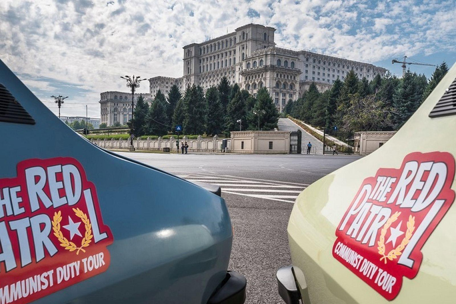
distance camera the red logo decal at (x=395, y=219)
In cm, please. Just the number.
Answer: 142.9
